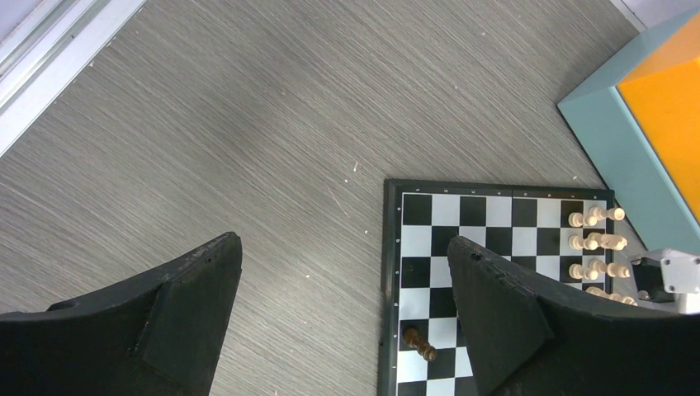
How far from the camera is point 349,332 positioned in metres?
0.360

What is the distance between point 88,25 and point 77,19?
0.045 feet

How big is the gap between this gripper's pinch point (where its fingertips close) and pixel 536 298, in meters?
0.082

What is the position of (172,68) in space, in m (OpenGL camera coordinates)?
(-0.162, 0.121, -0.324)

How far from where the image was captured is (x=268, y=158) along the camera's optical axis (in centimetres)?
34.3

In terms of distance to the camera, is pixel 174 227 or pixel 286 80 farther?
pixel 286 80

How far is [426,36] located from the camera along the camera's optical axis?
0.381 metres

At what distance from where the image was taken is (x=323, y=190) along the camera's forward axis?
0.355 metres

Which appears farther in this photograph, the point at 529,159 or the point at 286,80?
the point at 529,159

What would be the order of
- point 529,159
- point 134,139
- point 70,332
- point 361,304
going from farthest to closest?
1. point 529,159
2. point 361,304
3. point 134,139
4. point 70,332

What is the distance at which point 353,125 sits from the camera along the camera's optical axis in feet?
1.189

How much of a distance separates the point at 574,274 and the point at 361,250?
0.244 metres

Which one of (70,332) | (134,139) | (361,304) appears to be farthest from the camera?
(361,304)

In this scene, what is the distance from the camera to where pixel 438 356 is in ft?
1.192

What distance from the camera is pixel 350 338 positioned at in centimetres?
36.0

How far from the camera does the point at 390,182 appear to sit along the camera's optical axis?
35.7 cm

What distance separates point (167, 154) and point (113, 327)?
0.289m

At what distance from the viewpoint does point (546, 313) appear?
0.250 feet

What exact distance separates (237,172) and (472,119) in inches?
10.08

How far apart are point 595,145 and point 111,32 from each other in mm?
512

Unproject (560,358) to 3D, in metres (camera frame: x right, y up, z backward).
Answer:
(0.042, -0.032, -0.071)

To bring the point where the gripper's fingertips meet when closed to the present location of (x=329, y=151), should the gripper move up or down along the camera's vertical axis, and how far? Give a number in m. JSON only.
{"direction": "up", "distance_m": 0.067}

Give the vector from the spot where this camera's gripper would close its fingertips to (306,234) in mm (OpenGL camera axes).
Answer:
(-40, -16, -201)

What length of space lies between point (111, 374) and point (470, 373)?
0.379 m

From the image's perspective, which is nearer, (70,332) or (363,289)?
(70,332)

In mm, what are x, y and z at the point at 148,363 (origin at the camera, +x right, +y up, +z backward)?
(-46, -37, -80)

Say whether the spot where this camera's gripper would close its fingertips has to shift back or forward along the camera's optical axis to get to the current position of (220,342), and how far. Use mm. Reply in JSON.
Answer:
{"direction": "back", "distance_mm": 22}
